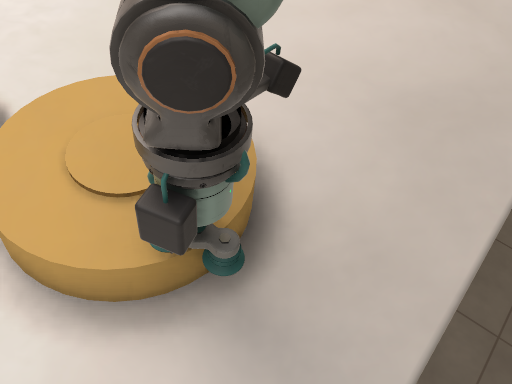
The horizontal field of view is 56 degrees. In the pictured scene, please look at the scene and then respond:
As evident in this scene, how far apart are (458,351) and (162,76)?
1.202 m

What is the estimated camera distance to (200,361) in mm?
372

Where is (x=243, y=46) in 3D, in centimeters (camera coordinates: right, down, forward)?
(-0.5, -6.3, 20.9)

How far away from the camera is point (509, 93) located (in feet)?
2.102

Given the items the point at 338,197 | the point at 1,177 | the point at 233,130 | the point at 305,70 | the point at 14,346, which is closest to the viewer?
the point at 233,130

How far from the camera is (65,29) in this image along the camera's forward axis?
64.5cm

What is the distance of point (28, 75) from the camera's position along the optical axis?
0.576m

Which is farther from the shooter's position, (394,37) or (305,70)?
(394,37)

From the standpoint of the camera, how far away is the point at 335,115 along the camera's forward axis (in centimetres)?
57.9

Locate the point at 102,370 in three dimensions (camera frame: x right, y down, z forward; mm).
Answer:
(-114, 133, 361)

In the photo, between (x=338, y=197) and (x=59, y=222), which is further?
(x=338, y=197)

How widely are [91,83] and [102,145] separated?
0.099m

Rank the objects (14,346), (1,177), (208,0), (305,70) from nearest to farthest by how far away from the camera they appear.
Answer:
(208,0), (14,346), (1,177), (305,70)

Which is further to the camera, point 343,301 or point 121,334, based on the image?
point 343,301

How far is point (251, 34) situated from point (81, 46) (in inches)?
19.07

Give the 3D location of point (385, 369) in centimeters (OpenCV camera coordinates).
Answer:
(10.2, 14.0, 38.1)

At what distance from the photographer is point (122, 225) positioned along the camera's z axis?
0.388 metres

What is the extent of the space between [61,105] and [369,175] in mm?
322

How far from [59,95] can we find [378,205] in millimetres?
338

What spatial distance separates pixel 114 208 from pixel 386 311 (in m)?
0.245

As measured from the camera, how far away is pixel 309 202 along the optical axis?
487mm

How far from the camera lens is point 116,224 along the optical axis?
1.272ft

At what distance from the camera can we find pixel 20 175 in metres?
0.412
